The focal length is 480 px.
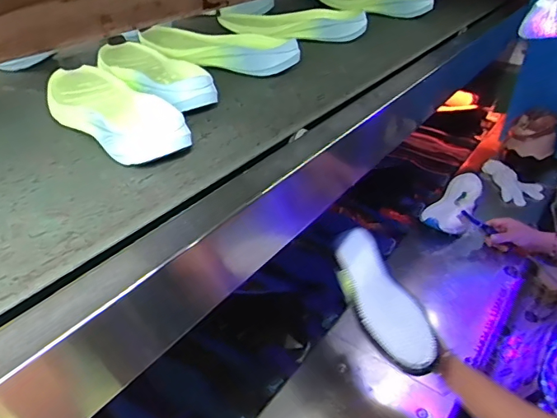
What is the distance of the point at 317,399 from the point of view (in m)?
0.771

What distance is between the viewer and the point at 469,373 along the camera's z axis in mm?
685

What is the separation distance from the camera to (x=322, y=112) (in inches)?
26.79

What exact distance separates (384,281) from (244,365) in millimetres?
339

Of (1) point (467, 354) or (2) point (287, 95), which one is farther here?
(1) point (467, 354)

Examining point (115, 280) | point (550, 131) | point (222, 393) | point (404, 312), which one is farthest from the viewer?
point (550, 131)

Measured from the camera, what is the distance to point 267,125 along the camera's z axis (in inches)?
24.33

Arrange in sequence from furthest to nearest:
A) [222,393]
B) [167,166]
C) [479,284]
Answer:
[479,284], [222,393], [167,166]

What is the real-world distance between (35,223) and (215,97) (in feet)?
0.964

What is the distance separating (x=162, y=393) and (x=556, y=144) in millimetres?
1224

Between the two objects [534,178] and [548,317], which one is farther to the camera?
[534,178]

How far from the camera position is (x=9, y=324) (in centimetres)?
33.5

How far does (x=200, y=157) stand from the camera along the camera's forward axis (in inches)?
21.42

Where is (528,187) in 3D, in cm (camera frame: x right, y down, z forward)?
(68.9, -6.0, 132.5)

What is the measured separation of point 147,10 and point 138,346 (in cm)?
72.1

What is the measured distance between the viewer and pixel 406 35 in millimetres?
1213

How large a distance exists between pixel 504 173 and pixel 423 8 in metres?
0.516

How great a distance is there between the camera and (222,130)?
605 millimetres

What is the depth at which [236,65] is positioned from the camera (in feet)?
2.504

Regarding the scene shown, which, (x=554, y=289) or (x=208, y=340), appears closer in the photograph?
(x=208, y=340)

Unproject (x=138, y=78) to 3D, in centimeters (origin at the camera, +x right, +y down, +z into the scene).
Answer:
(-18.8, -17.4, 64.2)

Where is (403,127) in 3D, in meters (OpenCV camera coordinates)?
(0.432, -0.284, 1.663)

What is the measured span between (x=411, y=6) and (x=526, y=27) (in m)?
0.471
